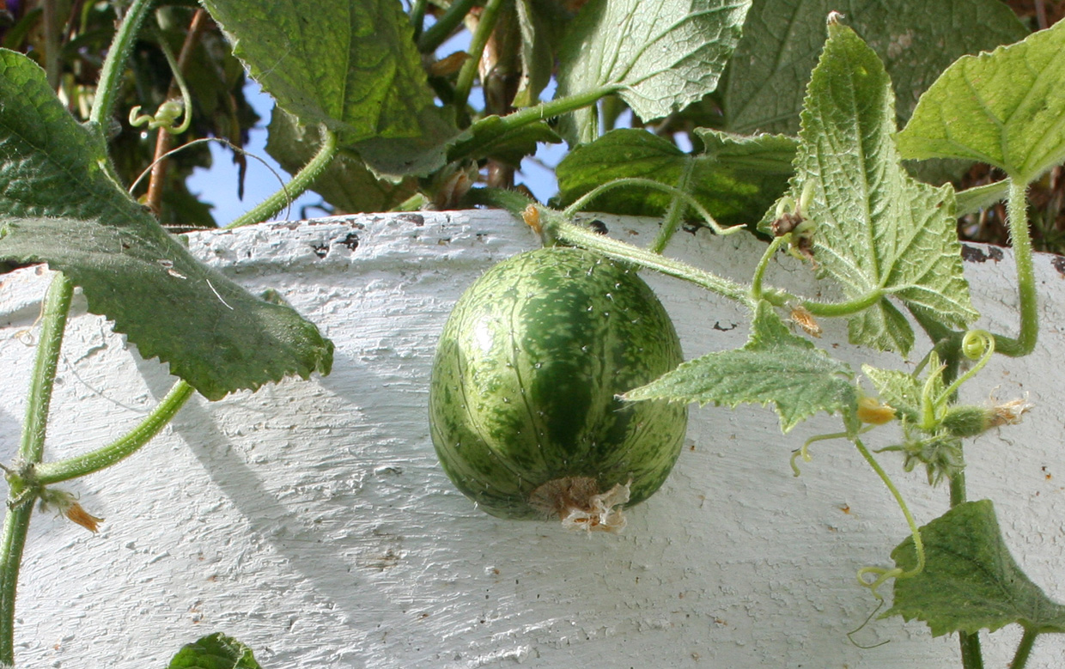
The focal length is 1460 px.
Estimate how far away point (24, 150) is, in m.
0.446
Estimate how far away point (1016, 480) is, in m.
0.503
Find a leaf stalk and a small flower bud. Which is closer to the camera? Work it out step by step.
Leaf stalk: at (119, 444), depth ≈ 46.2 cm
Small flower bud: at (984, 417), depth ≈ 41.7 cm
Compare the depths: 41.7 < 46.2
Closer to the camera: small flower bud
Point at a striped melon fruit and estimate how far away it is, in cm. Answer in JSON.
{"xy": [555, 390], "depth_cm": 42.7}
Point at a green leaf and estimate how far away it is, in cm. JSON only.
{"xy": [874, 203], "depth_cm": 46.0}
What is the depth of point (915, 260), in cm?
44.7
